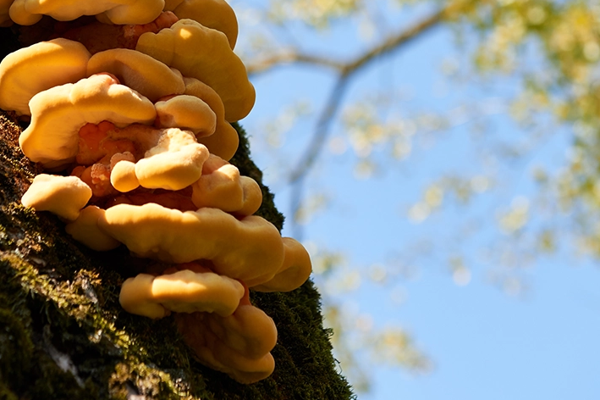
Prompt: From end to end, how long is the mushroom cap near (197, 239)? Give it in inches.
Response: About 5 in

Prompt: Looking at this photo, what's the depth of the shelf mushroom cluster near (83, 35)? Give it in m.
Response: About 0.98 m

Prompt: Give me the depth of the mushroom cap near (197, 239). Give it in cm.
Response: About 86 cm

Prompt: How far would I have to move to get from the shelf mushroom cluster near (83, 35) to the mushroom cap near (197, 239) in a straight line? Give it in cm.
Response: About 19 cm

